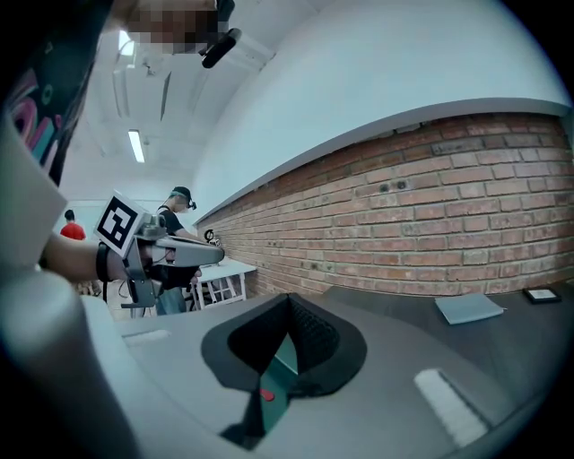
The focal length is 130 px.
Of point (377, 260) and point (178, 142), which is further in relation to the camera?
point (178, 142)

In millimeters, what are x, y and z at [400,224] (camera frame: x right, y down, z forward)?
(413, -12, 415)

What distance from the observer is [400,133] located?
0.374 meters

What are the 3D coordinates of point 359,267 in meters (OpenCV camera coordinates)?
(0.303, 0.171, 0.530)

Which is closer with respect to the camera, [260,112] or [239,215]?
[260,112]

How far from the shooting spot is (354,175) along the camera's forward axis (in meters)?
0.534

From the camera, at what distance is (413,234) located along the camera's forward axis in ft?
1.256

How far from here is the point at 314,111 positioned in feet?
1.670

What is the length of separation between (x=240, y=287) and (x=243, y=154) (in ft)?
3.561

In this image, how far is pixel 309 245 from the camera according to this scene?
717 millimetres

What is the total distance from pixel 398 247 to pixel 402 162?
324 millimetres

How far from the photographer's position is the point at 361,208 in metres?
0.521

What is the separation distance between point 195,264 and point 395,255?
595mm

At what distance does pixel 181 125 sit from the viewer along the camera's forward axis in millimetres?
1707

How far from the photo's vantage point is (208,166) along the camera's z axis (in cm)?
190.8

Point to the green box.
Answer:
(285, 361)

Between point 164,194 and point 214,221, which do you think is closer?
point 214,221

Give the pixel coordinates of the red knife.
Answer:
[266,395]

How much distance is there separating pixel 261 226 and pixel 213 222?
4.717 feet
